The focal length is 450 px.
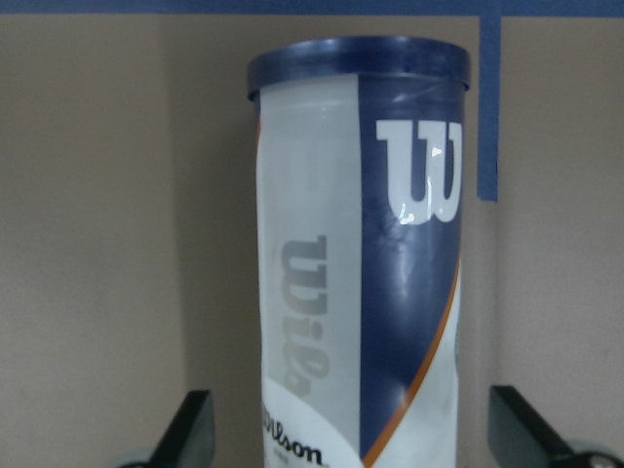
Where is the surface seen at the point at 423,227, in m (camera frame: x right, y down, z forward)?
(0.034, -0.002, 0.138)

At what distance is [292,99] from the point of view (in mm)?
139

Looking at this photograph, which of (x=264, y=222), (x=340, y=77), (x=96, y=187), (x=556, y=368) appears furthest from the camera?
(x=556, y=368)

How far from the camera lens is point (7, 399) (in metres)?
0.204

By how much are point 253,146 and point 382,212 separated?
87 millimetres

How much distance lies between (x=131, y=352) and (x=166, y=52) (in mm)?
134

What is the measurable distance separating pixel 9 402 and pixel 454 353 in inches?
7.73

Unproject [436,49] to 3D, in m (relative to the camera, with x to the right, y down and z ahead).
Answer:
(0.036, -0.055, 0.133)

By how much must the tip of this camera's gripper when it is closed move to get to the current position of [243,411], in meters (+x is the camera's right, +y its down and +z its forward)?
(-0.045, 0.026, 0.054)

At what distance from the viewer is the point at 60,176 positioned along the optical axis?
0.195 meters

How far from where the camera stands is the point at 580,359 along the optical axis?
8.87 inches

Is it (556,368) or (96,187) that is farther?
(556,368)

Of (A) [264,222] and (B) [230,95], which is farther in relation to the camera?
(B) [230,95]

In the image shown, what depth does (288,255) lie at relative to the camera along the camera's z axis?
14.5 cm

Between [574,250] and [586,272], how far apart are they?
13mm

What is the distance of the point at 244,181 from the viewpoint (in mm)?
202

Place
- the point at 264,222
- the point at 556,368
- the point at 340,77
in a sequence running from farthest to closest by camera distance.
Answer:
the point at 556,368, the point at 264,222, the point at 340,77

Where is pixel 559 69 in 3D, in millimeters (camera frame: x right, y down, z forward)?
(113, -76, 208)

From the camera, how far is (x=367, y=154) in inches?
5.25

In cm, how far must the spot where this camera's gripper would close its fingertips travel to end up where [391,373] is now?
2.7

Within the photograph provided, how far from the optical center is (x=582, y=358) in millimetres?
225

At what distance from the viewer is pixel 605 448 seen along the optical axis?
0.232 m

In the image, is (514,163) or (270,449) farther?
(514,163)

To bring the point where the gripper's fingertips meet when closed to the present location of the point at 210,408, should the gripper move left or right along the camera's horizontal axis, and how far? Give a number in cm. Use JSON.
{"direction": "left", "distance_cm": 4.5}

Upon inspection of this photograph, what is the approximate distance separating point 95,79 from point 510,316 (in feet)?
0.715

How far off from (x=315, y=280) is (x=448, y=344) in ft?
0.167

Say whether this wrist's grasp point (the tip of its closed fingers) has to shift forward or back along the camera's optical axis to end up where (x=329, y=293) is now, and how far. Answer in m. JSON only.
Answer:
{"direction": "back", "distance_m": 0.021}
